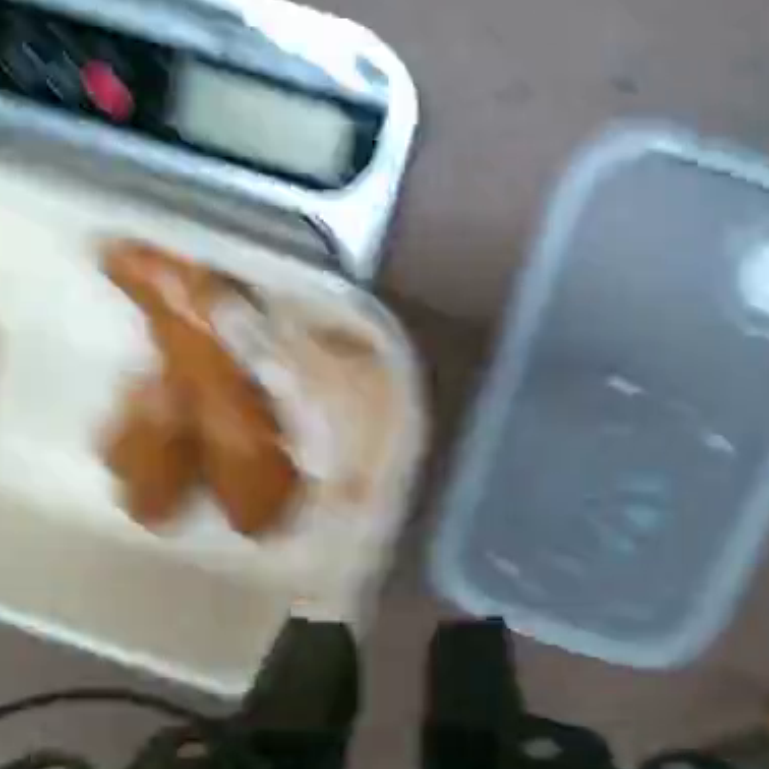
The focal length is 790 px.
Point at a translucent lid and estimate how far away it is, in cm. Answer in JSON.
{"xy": [702, 293], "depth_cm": 26.9}
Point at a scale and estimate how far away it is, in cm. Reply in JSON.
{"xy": [255, 106], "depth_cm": 24.6}
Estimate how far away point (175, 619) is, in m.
0.233
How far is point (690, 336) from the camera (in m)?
0.274
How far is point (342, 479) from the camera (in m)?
0.239
